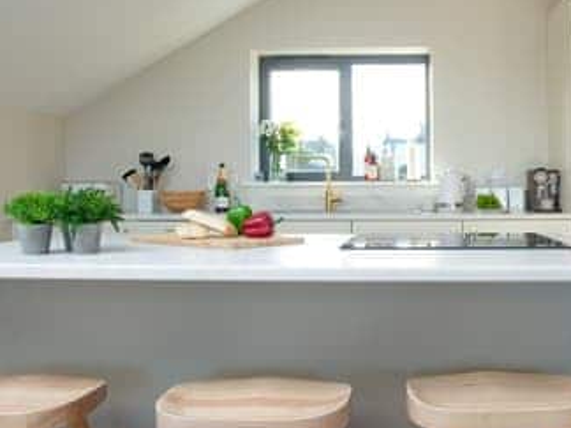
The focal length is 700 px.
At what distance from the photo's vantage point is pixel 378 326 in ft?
5.39

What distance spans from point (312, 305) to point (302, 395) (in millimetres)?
344

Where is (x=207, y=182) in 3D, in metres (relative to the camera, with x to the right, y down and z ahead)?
(-0.47, -0.20, 4.41)

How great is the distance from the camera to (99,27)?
3.61m

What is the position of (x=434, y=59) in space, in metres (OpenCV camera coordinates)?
(0.91, -0.95, 4.14)

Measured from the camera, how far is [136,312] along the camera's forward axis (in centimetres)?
175

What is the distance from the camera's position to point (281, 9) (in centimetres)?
428

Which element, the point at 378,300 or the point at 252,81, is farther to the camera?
the point at 252,81

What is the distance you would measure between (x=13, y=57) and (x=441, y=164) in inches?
92.6

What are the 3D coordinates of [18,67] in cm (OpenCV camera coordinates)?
(-127, -71, 361)

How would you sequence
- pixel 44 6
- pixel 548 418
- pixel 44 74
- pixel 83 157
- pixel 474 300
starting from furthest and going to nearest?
pixel 83 157
pixel 44 74
pixel 44 6
pixel 474 300
pixel 548 418

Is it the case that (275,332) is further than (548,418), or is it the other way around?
(275,332)

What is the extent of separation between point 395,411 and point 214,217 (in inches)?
28.6

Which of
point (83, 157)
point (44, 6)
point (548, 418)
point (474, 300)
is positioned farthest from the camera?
point (83, 157)

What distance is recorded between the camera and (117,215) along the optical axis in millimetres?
1734

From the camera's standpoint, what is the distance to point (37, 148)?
14.0ft

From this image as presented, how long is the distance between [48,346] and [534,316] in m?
1.16

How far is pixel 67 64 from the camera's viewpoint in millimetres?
3849

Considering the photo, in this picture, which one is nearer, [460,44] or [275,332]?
[275,332]

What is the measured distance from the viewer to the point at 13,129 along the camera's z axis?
13.2 feet

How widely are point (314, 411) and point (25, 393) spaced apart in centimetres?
60

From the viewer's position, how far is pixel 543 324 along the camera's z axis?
1577 mm

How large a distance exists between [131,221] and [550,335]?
9.06 ft
